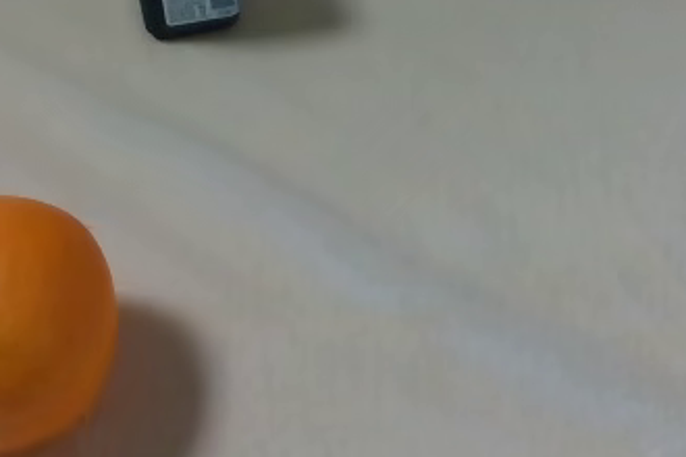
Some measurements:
Q: Tell me the sideways distance I'd have to cover to line up with the orange.
A: 97 millimeters to the left.
Q: Would moving the gripper 500 millimeters in its pointing direction leave it still before the orange?
A: no
